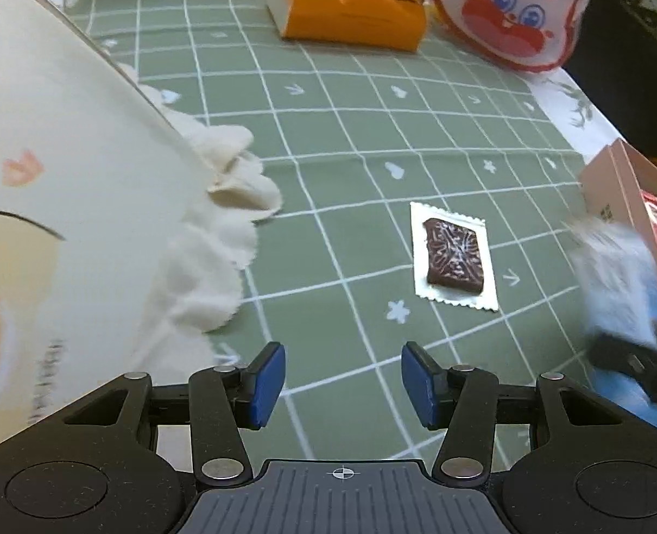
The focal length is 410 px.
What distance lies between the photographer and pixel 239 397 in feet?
0.312

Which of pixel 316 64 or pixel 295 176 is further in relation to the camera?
pixel 316 64

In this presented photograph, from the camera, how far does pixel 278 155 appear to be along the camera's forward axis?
0.867 ft

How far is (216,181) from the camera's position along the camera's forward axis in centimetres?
22.9

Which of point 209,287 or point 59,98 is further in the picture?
point 209,287

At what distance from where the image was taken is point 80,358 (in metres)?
0.130

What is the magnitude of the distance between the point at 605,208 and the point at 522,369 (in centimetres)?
20.1

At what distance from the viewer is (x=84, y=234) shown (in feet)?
0.449

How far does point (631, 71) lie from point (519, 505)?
2.362 meters

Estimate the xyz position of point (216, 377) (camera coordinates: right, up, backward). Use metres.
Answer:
(-0.028, -0.027, -0.096)

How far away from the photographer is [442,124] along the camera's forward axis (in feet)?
1.120

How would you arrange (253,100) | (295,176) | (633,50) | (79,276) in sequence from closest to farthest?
(79,276) → (295,176) → (253,100) → (633,50)

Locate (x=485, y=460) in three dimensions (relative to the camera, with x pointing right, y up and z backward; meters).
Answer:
(0.028, -0.035, -0.063)

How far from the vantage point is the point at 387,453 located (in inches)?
7.30

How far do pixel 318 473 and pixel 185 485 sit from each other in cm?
2.3

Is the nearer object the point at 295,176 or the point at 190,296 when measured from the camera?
the point at 190,296

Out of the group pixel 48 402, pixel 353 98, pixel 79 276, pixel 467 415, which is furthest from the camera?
pixel 353 98

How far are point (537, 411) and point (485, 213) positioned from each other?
236 millimetres

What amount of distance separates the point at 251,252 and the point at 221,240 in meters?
0.018

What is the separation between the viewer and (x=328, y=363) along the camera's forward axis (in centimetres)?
20.3

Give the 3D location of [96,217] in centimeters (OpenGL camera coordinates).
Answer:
(-9.3, 1.9, -14.2)

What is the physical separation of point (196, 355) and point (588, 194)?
15.21 inches

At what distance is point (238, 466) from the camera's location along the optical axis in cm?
6.4
